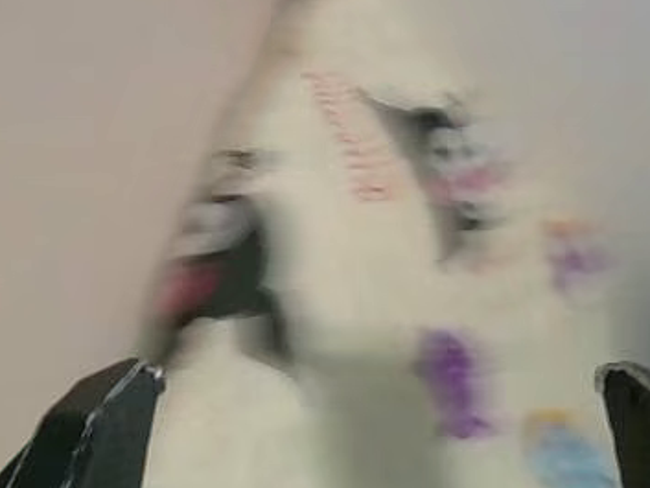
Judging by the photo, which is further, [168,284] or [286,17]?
[286,17]

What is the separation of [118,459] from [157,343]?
0.394 m

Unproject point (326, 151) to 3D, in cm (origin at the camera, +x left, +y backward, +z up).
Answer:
(-0.1, -67.5, 8.1)

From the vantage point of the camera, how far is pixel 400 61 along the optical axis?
2.902 feet

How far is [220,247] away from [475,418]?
276mm

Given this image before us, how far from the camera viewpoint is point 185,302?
49.6 cm

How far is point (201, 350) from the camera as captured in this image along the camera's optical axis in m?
0.461

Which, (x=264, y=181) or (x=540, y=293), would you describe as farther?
(x=540, y=293)

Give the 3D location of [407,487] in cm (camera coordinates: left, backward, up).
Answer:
(-5.7, -51.7, -16.9)

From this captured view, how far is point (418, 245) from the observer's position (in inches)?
28.87

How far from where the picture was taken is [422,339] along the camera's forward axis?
2.104ft

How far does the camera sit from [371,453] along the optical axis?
1.650 ft

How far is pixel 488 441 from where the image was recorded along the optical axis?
25.37 inches

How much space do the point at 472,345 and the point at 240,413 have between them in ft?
1.068

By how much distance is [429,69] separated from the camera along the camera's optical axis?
0.917m

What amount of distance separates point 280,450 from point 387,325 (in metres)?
0.188

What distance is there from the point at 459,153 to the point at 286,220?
1.276ft

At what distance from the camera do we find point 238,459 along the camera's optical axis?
42.5 cm

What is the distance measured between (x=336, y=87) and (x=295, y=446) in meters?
0.424

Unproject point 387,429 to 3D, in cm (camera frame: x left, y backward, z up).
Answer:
(-4.4, -53.4, -13.3)
